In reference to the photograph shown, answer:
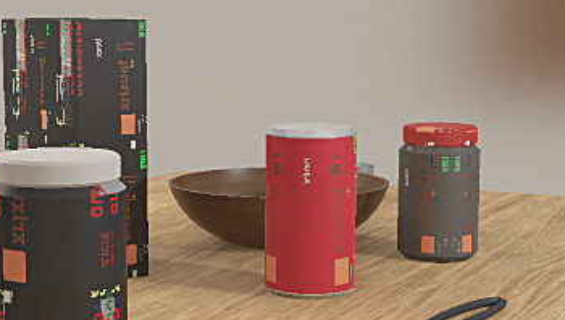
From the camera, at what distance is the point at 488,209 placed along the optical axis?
4.373 ft

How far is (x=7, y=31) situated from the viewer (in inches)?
42.24

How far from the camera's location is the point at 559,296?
941 millimetres

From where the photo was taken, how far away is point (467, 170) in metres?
1.05

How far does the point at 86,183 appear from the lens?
71.1 centimetres

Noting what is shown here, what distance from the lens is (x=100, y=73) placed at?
954 millimetres

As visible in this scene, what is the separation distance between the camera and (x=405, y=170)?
1058mm
